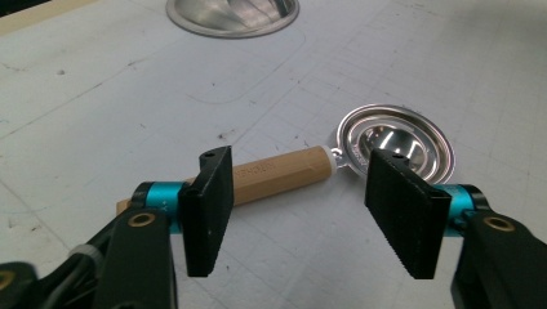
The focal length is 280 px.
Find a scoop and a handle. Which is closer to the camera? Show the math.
Scoop: pixel (385, 126), depth ≈ 19.4 cm
Handle: pixel (278, 174), depth ≈ 15.8 cm
Compare the depths: 15.8 < 19.4
Answer: handle
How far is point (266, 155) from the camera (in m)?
0.187
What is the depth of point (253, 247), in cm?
14.8
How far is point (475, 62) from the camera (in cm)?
27.1
